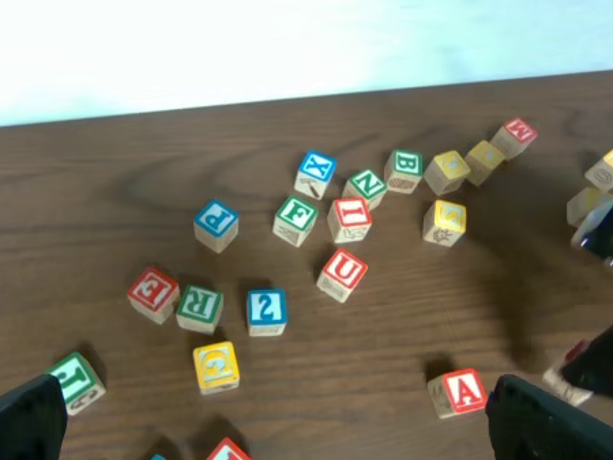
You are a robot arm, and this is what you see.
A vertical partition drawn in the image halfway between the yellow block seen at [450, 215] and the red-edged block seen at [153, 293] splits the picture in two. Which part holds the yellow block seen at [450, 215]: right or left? right
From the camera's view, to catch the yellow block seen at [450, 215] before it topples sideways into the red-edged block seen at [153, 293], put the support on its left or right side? left
